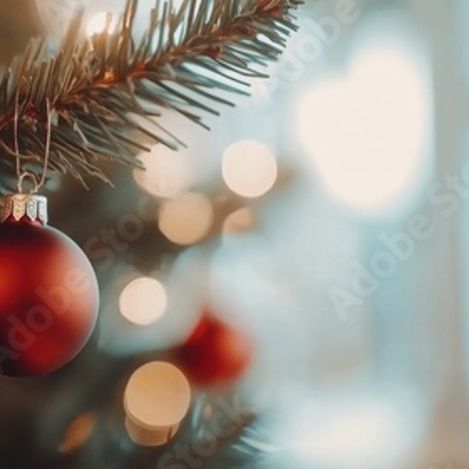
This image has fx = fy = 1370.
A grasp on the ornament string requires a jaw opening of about 15 mm.
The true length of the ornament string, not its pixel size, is 43 mm.
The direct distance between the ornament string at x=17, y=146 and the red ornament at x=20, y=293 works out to 66 mm.
